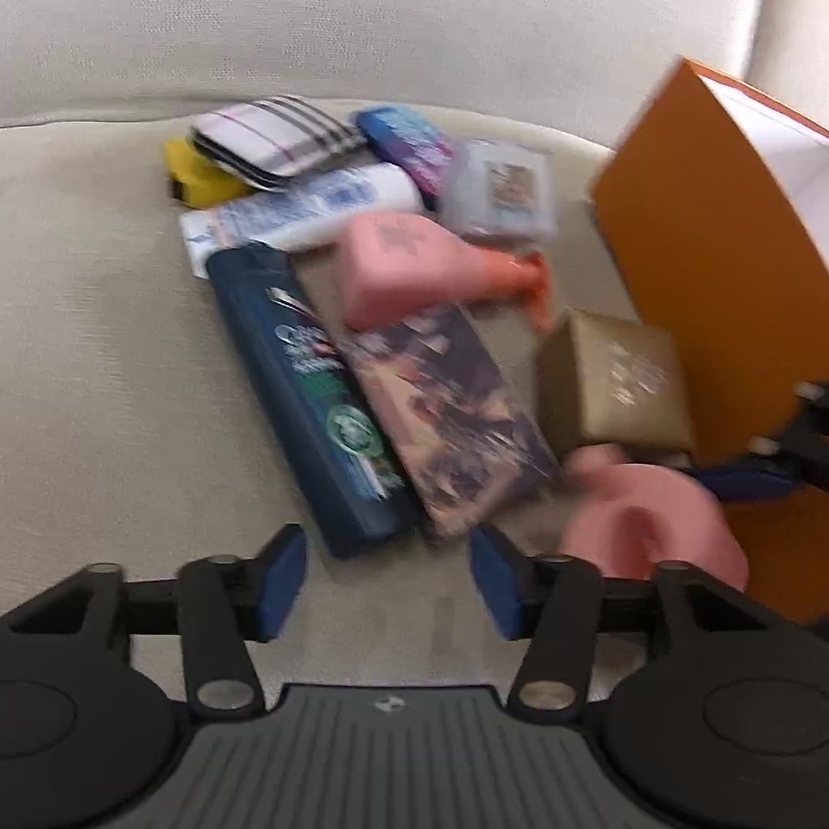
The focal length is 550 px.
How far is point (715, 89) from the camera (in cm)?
22.0
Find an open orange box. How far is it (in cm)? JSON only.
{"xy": [717, 268], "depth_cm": 22.4}
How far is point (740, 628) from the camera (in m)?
0.07
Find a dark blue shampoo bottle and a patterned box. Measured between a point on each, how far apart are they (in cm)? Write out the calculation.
Dark blue shampoo bottle: pixel (314, 393), depth ≈ 20.1 cm
Patterned box: pixel (446, 415), depth ≈ 21.7 cm
Offset across the image ≈ 5.1 cm
Depth offset = 21.7 - 20.1 = 1.6 cm
Distance = sqrt(offset across the image^2 + depth offset^2) = sqrt(5.1^2 + 1.6^2) = 5.3 cm
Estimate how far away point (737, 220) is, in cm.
20.4
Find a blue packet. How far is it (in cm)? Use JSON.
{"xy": [409, 144], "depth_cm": 29.3}
